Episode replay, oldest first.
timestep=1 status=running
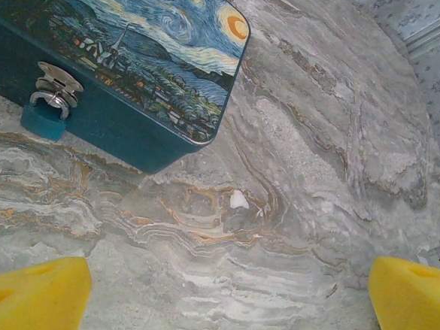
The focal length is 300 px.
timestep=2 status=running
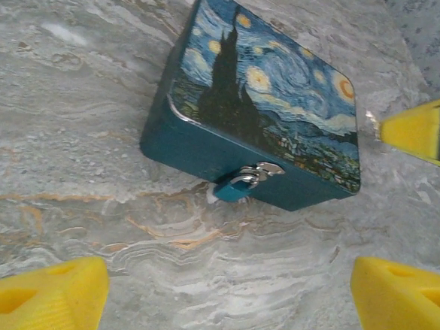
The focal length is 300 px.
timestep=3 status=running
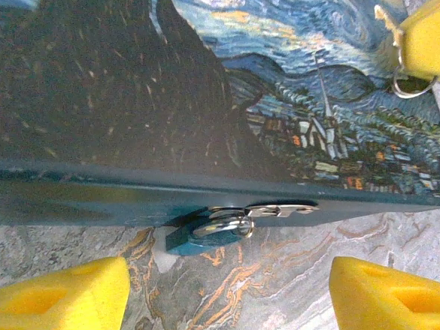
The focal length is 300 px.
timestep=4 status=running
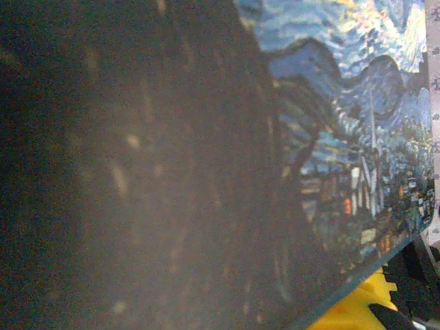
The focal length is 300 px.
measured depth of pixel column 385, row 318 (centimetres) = 5.7
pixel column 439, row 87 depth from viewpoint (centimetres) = 48.5
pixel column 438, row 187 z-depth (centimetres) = 52.4
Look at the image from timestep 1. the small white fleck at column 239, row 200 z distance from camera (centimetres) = 27.4
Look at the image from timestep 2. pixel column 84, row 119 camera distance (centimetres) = 21.9
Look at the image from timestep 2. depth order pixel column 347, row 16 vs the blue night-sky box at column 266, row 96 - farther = pixel column 347, row 16
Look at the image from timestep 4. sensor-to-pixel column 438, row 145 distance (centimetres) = 50.7
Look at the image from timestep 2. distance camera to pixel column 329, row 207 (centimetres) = 33.1
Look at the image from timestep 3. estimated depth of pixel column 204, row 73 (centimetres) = 6.7
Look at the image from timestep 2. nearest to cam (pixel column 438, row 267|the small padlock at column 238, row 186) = small padlock at column 238, row 186
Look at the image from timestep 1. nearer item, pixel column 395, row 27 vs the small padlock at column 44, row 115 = small padlock at column 44, row 115
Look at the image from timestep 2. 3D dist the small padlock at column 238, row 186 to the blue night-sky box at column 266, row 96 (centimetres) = 7.4
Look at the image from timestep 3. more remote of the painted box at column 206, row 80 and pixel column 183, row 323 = pixel column 183, row 323
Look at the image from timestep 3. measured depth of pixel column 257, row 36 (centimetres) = 7.9
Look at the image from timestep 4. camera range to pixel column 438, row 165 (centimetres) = 51.5
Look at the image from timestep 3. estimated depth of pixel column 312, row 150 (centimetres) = 7.7
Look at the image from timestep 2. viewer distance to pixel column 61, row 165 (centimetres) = 20.1
